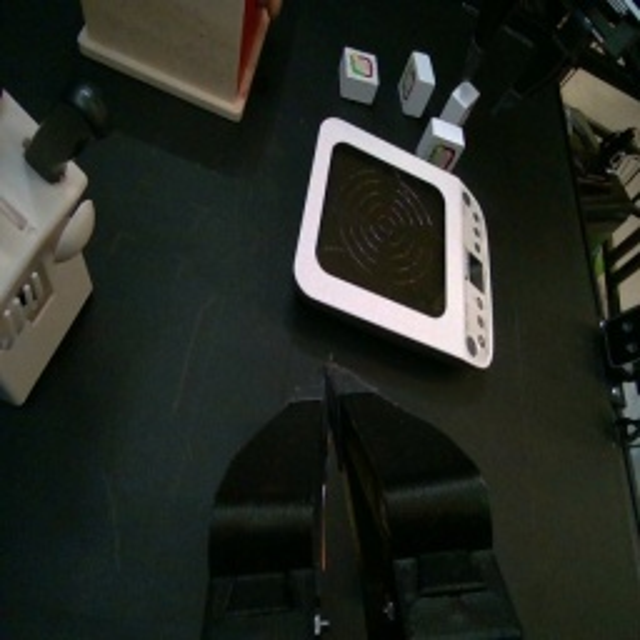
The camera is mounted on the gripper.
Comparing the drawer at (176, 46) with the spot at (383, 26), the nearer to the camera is the drawer at (176, 46).
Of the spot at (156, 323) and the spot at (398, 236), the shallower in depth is the spot at (156, 323).
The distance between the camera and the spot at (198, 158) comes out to 14.8 in.
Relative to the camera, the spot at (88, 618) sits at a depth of 9.3 in.
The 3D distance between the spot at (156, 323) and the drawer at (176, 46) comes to 8.0 in.
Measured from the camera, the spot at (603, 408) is 16.1 in away.
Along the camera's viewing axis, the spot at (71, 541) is 9.7 in out.
